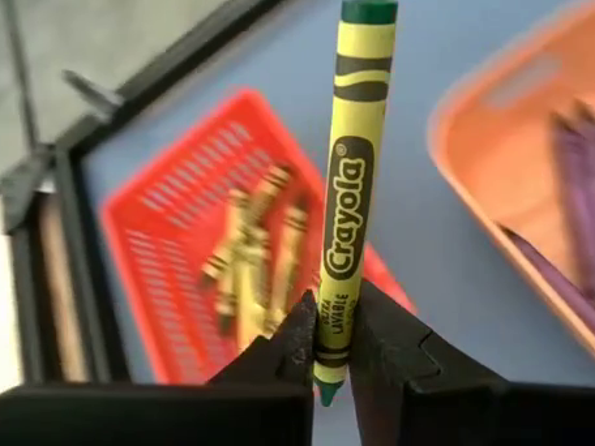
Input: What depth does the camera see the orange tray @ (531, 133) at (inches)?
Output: 8.7 inches
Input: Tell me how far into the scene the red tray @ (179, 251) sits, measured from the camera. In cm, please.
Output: 27.3 centimeters
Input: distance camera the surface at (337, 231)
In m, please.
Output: 0.078 meters
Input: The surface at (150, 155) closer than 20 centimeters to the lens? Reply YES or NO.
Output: NO
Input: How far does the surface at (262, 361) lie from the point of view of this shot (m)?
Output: 0.064 meters
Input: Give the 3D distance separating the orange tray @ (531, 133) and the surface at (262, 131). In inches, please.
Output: 5.6 inches
